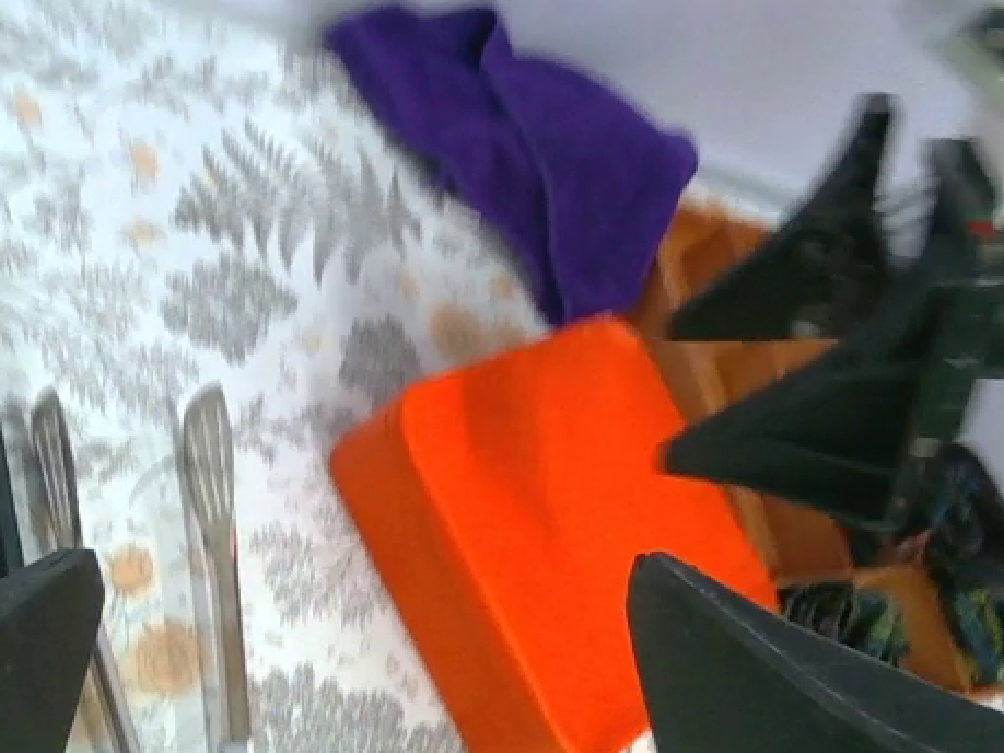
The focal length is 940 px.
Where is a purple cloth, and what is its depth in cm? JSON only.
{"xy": [545, 149], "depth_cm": 57.0}
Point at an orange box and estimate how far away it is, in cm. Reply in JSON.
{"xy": [506, 489], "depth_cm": 42.5}
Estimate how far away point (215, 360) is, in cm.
44.4
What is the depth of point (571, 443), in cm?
45.9
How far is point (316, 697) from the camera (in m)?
0.41
